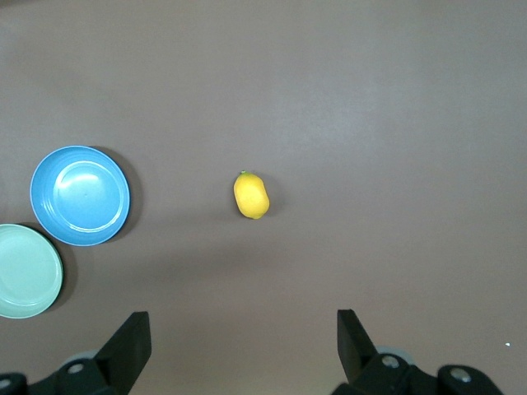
The lemon sits 56 centimeters from the camera.
The blue plate sits 63 centimeters from the camera.
The object referred to as the lemon is roughly 9 centimeters long.
In reality, the lemon is 6 centimeters wide.
The lemon at (251,195) and the blue plate at (80,195) sit about 35 centimeters from each other.
